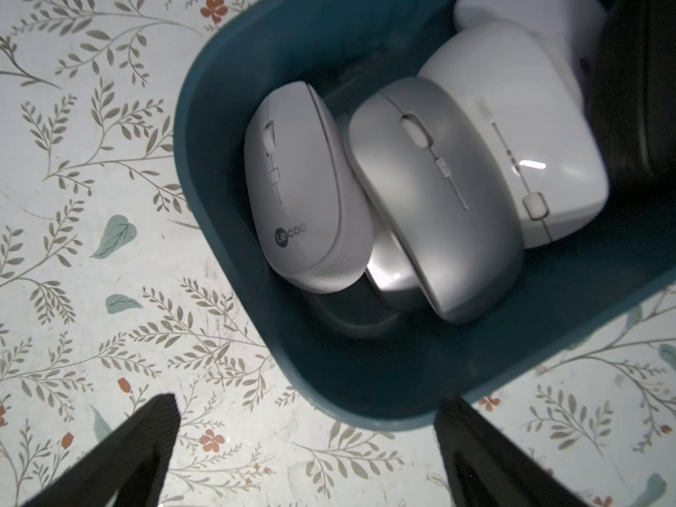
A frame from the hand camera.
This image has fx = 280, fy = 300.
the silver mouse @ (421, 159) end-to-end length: 10.7 centimeters
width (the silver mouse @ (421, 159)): 5.7 centimeters
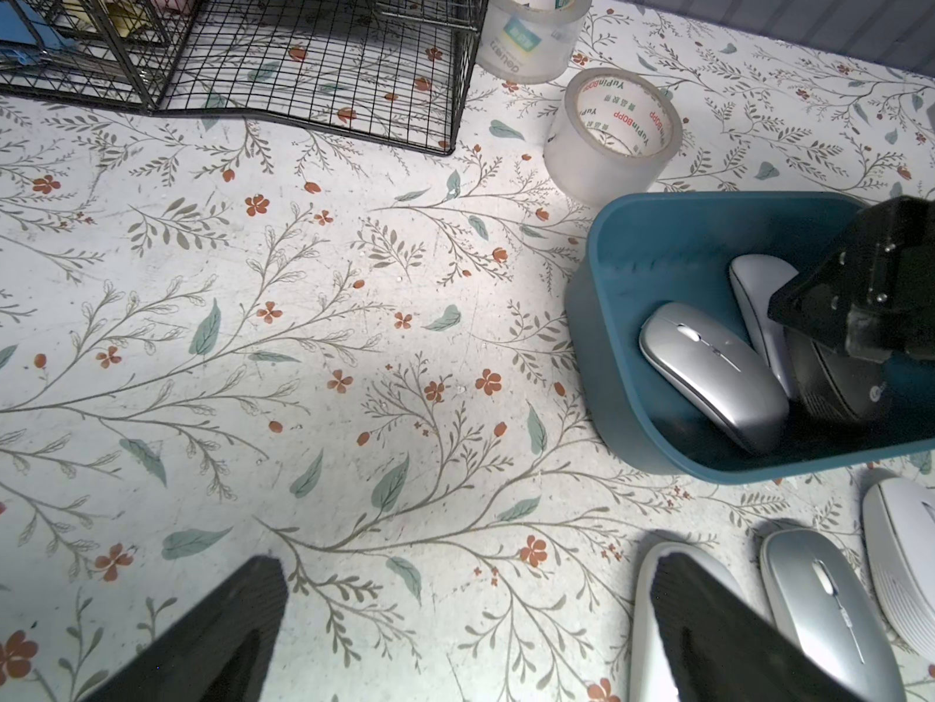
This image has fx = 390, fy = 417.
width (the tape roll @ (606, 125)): 8.8 centimeters
